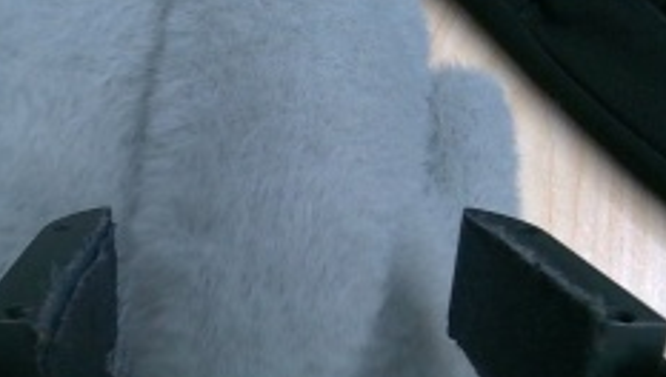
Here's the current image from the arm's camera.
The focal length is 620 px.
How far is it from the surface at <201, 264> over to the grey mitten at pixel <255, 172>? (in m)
around 0.023 metres
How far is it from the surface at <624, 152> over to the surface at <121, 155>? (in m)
around 0.142 metres
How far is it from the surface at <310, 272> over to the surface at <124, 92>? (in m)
around 0.072 metres
